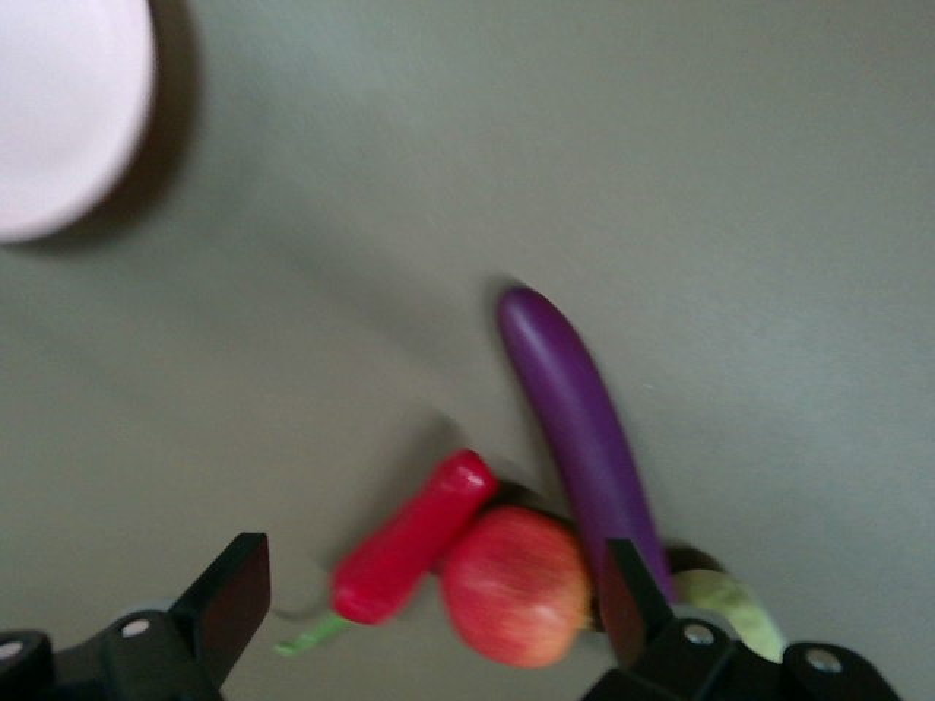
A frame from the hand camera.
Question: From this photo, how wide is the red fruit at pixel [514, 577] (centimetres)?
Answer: Somewhere near 7.2 cm.

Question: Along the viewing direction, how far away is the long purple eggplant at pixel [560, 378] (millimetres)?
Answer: 267 mm from the camera.

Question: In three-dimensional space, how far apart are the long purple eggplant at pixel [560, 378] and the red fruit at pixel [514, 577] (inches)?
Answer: 3.8 in

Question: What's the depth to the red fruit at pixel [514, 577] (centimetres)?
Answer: 26.8 cm from the camera.

